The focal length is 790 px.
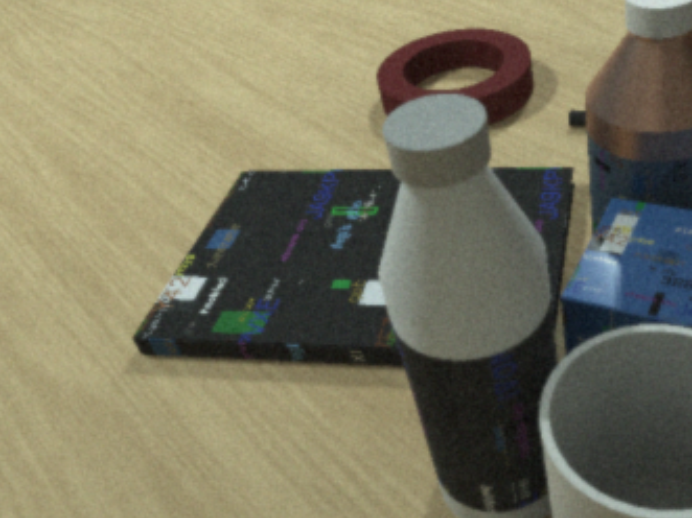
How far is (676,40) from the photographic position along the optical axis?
30.7 centimetres

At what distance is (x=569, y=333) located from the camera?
31.4 centimetres

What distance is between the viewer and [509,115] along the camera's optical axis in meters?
0.55

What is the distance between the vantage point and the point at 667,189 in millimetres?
331

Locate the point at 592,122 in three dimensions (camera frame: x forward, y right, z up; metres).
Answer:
(0.339, 0.111, 0.062)

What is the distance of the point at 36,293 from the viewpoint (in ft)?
1.70

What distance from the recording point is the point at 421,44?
0.61 m

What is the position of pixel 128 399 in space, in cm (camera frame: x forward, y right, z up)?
(42.7, -10.9, -7.2)

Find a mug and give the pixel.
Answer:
(678, 454)

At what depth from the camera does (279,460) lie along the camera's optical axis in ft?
1.22

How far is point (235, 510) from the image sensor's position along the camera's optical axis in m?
0.36
